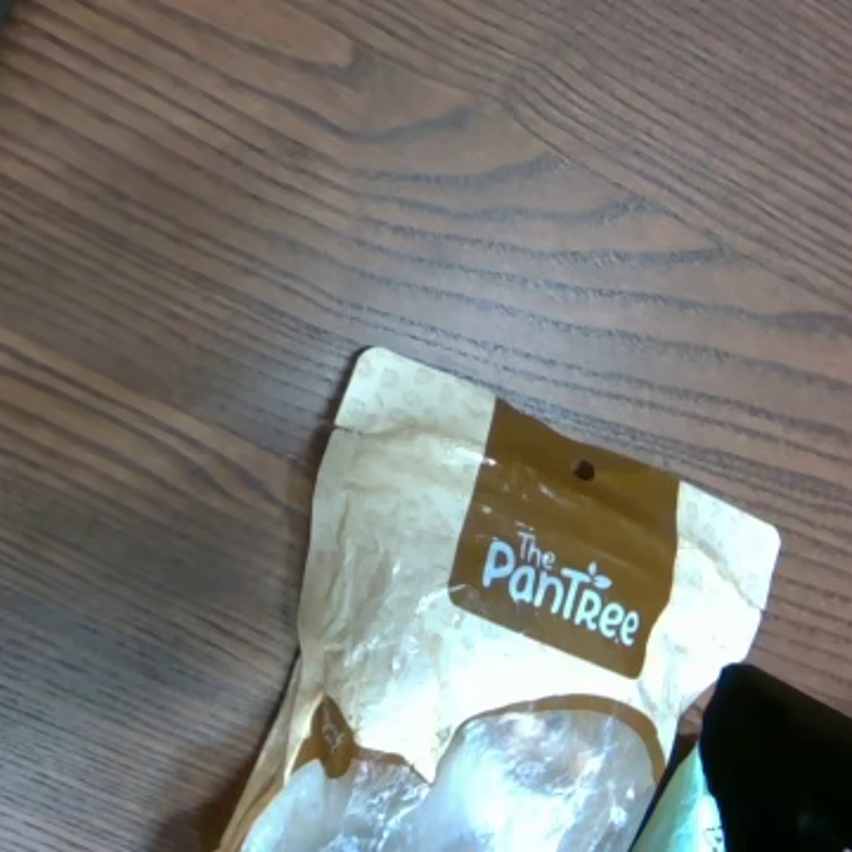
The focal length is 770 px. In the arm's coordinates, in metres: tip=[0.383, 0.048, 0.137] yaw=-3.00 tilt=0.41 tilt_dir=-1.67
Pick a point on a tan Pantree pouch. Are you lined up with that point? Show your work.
Tan Pantree pouch: pixel (538, 581)
Going straight down, the gripper lands at: (272, 509)
Error right in the image ≈ 0.073 m
Error up in the image ≈ -0.015 m
Image right, in the arm's axes = (cos(yaw), sin(yaw)) = (cos(-3.00), sin(-3.00)) = (-0.990, -0.141)
Image up, in the arm's axes = (-sin(yaw), cos(yaw)) = (0.141, -0.990)
Move = error right · image right + error up · image up = 0.073 · (-0.990, -0.141) + (-0.015) · (0.141, -0.990) = (-0.074, 0.005) m
Goal = tip + move = (0.383, 0.048) + (-0.074, 0.005) = (0.309, 0.053) m
Distance to move = √((-0.074)² + 0.005²) = 0.074 m
Lined up (within 0.02 m)? 0.074 ≥ 0.02, so no
